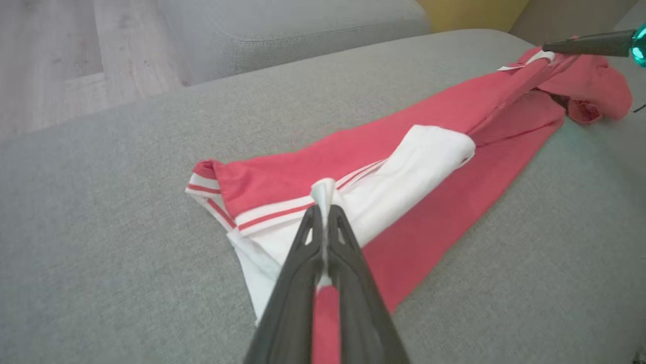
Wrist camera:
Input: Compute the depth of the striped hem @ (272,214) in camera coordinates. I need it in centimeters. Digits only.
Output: 16.5
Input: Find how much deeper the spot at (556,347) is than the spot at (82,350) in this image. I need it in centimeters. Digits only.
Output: 3.9
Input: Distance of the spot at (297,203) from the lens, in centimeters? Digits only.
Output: 17.3
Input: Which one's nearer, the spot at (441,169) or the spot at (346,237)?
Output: spot at (346,237)
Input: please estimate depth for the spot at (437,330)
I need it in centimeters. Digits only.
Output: 16.7
